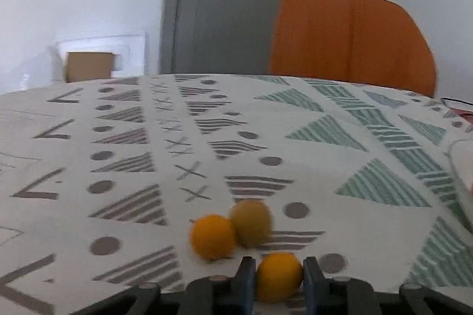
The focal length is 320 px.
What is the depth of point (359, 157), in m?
0.286
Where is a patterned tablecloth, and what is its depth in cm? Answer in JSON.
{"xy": [68, 168], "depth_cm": 20.3}
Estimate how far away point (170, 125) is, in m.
0.277
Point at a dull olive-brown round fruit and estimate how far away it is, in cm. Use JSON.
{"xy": [251, 223], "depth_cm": 17.9}
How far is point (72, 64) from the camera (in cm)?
120.1
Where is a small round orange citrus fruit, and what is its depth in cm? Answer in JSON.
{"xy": [279, 276], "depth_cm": 14.0}
